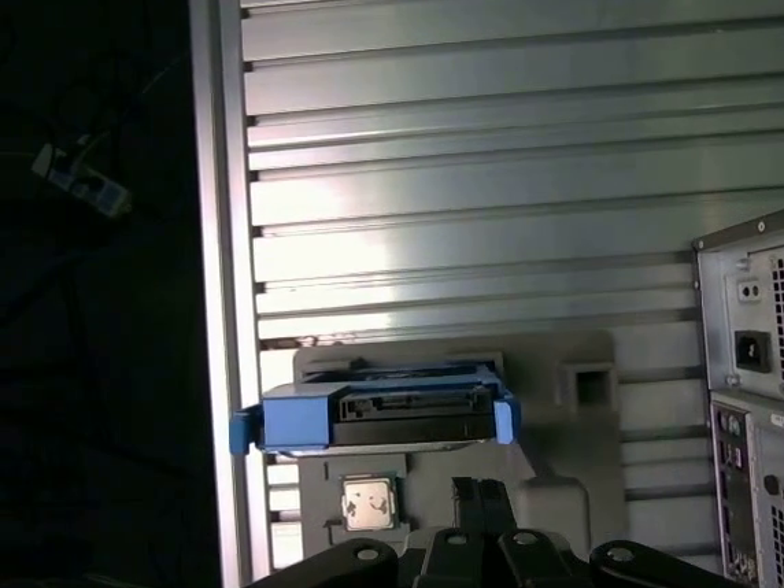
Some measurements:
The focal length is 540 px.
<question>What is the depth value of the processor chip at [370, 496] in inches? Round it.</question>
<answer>14</answer>
